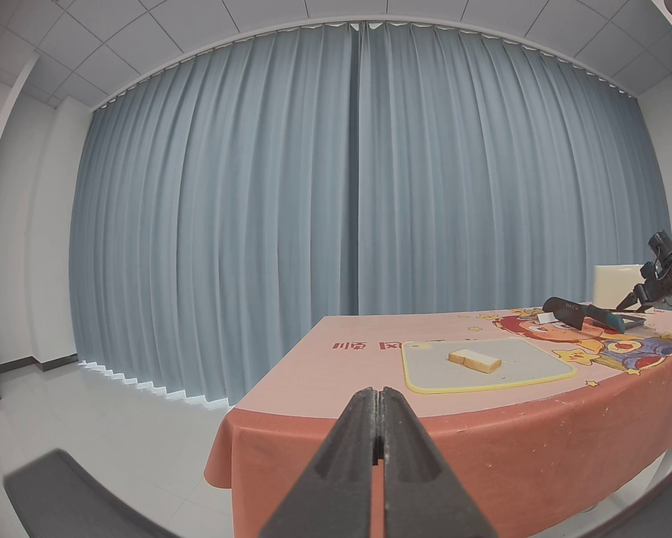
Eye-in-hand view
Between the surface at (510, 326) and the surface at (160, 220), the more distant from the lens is the surface at (160, 220).
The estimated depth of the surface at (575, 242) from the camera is 1029 millimetres.
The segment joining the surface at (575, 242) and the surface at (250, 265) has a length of 2125 millimetres.
